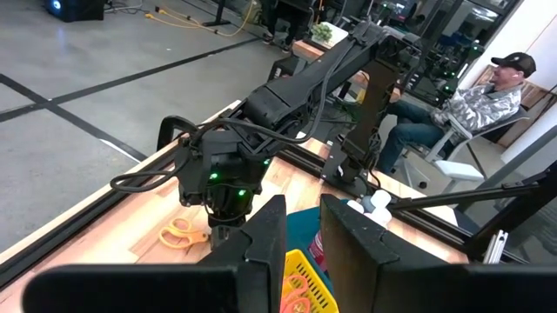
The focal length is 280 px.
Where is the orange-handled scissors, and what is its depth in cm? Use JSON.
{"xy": [178, 229], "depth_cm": 48.0}
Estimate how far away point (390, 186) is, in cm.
83.6
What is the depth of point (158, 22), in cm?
386.5
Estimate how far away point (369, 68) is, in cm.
50.3
